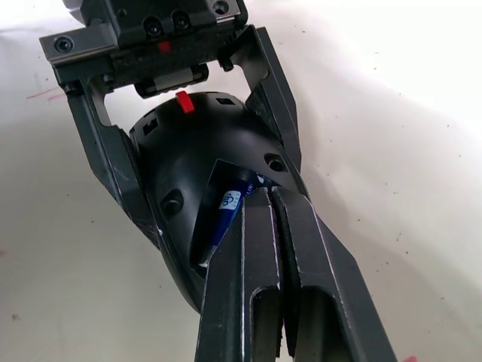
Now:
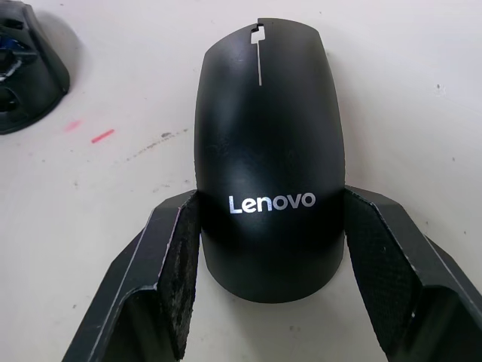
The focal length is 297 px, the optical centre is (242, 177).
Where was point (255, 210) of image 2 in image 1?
out of view
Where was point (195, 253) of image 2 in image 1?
on the gripper
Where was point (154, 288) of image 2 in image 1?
on the gripper
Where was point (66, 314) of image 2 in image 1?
out of view
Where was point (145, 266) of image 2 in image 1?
on the gripper
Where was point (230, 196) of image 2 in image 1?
out of view
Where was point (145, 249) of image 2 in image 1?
on the gripper
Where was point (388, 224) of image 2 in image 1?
on the gripper
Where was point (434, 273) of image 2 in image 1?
on the gripper
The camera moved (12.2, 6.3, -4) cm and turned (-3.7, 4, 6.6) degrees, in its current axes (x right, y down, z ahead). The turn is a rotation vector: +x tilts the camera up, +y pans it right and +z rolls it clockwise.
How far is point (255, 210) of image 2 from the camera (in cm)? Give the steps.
Same point in image 1: out of view, so can't triangulate
Depth ≈ 8.8 cm
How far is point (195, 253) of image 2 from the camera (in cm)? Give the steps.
Same point in image 1: it moves with the camera, so can't triangulate
Depth ≈ 8.6 cm
